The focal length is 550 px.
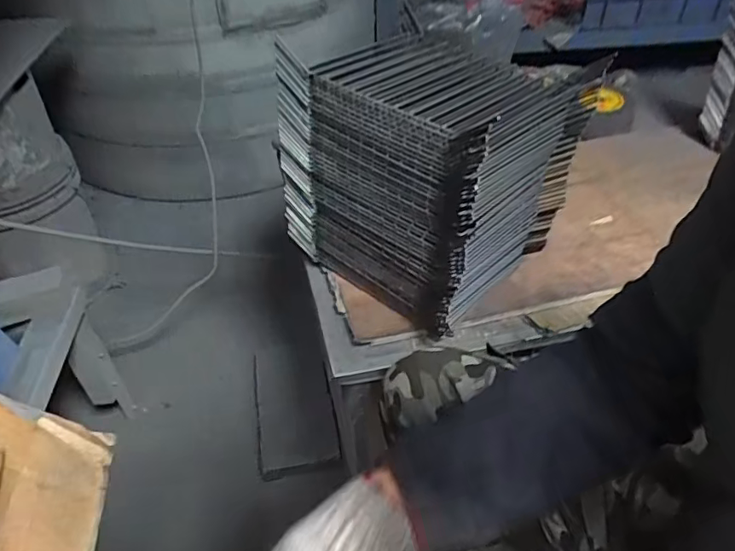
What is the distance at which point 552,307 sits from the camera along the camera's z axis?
74.5 centimetres

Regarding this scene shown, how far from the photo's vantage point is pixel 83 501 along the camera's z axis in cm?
30.4

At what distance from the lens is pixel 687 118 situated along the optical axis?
7.409ft

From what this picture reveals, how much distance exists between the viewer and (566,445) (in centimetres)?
41.9

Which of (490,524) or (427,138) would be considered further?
(427,138)

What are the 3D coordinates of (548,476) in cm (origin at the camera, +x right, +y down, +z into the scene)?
(13.7, 15.2, 41.6)

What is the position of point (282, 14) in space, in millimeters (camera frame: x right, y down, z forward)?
(-236, -726, 1529)

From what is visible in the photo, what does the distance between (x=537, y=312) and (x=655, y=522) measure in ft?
1.050

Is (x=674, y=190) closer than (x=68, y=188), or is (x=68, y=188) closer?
(x=674, y=190)

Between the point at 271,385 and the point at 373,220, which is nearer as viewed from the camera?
the point at 373,220

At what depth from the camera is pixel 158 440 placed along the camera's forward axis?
44.09 inches

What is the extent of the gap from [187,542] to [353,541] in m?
0.827

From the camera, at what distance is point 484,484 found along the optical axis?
0.410 meters

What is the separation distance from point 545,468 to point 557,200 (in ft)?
1.269

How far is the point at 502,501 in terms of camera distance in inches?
16.29

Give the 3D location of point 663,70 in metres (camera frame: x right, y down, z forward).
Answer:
(1.235, -0.855, 2.293)

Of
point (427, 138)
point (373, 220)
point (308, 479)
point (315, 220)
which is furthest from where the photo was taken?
point (308, 479)

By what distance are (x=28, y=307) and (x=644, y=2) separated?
2.603 metres

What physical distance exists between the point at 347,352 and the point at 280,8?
3.754ft

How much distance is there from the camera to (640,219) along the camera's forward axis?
2.894ft

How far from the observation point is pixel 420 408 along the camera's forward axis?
0.587 metres

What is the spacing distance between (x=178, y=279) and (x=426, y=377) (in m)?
1.075

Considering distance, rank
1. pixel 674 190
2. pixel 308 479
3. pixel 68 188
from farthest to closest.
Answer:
pixel 68 188 → pixel 308 479 → pixel 674 190
